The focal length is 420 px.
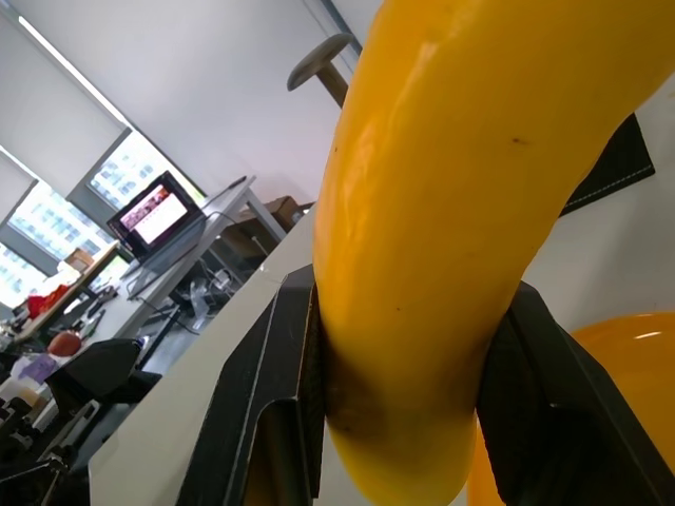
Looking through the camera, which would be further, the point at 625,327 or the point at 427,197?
the point at 625,327

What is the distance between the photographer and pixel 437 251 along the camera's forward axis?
0.06 meters

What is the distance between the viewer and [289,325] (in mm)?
65

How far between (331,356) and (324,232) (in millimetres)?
21

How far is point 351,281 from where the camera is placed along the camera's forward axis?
0.06 m

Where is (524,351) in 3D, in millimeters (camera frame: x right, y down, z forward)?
(29, 15, 61)

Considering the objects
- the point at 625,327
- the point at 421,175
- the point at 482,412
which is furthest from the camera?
the point at 625,327

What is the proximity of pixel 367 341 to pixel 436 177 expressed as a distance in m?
0.03

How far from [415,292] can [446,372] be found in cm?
1.8

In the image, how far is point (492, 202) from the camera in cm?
5.5

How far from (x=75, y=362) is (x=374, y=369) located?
203 mm

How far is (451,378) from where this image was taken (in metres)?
0.07

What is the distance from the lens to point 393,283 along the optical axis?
5.9cm

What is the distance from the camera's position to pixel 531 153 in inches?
2.14

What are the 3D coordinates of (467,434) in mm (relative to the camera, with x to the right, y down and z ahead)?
(27, 36, 82)

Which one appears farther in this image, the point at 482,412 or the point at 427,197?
the point at 482,412

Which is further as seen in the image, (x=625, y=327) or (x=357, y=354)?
(x=625, y=327)

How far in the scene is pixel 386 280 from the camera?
59 millimetres

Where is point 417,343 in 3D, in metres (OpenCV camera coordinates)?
(0.013, 0.014, 0.063)

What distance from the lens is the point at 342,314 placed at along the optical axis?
6.5 cm

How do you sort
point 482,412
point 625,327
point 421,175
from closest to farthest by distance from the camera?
1. point 421,175
2. point 482,412
3. point 625,327

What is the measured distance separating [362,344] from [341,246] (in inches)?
0.63

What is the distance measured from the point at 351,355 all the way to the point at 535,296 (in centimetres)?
3.3
